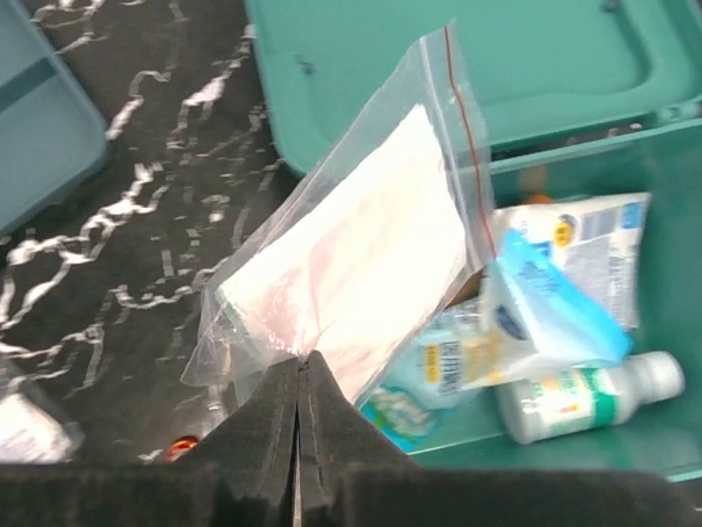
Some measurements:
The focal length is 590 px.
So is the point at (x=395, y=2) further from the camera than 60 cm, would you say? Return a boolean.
False

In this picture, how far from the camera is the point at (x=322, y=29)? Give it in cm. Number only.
33

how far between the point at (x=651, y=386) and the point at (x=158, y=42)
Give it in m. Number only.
0.38

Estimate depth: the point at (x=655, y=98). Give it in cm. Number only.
30

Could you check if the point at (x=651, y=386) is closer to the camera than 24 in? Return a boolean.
True

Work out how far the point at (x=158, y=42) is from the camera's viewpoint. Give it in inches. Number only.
16

